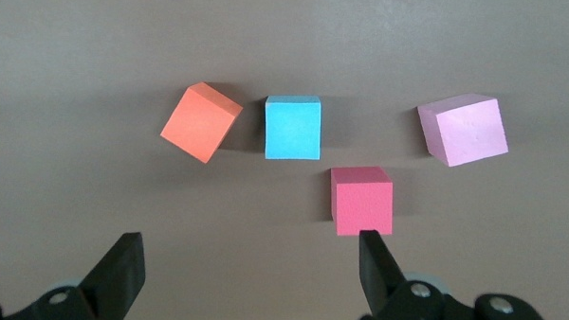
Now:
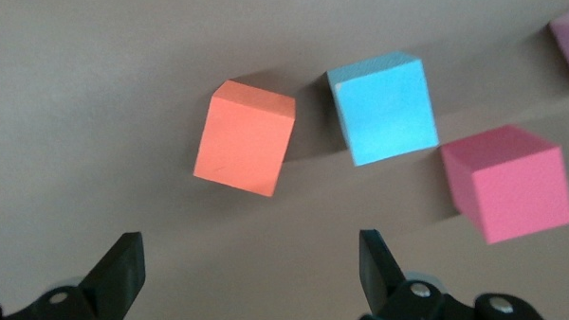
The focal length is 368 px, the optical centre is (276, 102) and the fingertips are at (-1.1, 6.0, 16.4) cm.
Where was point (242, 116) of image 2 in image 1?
[202, 106]
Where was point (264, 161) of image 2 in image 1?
[207, 138]
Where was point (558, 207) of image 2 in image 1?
[385, 221]
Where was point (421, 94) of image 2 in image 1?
[317, 124]
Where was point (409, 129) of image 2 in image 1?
[304, 144]
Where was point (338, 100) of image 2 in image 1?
[265, 114]
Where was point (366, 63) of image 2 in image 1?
[293, 97]
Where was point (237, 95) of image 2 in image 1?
[205, 92]
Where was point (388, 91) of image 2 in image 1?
[297, 116]
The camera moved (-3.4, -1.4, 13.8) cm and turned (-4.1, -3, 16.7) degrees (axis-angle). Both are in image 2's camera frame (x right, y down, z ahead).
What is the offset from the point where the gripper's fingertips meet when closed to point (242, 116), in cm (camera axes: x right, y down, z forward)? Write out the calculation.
Match in image 1: (202, 106)
Lens distortion: small
Without the rotation = (202, 106) rotated by (4.1, 3, -16.7) degrees = (222, 98)
Parallax in x = 222 - 242 = -20 px
Pixels from centre = 222 - 276 = -54 px
Depth = (focal length × move right - pixels from centre × move ahead) / parallax = (368 × (-3.4) - (-54) × 13.8) / (-20) = (-1251.2 - (-745.2)) / (-20) = -506 / (-20) = 25.3 cm
Right of the camera = (x - centre x) × depth / focal length = (242 - 276) × 25.3 / 368 = -2.3 cm
Down from the camera = (y - centre y) × depth / focal length = (116 - 102) × 25.3 / 368 = 1.0 cm
From the fingertips = (right, down, depth) - fingertips = (-2.3, 1.0, 25.3) - (-1.1, 6.0, 16.4) = (-1.2, -5.0, 8.9) cm
If I closed now, would that point be between the fingertips? no
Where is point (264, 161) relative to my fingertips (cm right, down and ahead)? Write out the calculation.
Match in image 1: (207, 138)
Lens distortion: small
Without the rotation = (207, 138) rotated by (4.1, 3, -16.7) degrees = (236, 127)
Parallax in y = 127 - 161 = -34 px
Pixels from centre = 127 - 102 = 25 px
Depth = (focal length × move down - pixels from centre × move ahead) / parallax = (368 × (-1.4) - 25 × 13.8) / (-34) = (-515.2 - 345) / (-34) = -860.2 / (-34) = 25.3 cm
Right of the camera = (x - centre x) × depth / focal length = (264 - 276) × 25.3 / 368 = -0.8 cm
Down from the camera = (y - centre y) × depth / focal length = (161 - 102) × 25.3 / 368 = 4.1 cm
From the fingertips = (right, down, depth) - fingertips = (-0.8, 4.1, 25.3) - (-1.1, 6.0, 16.4) = (0.3, -1.9, 8.9) cm
If I closed now, would that point be between the fingertips? no
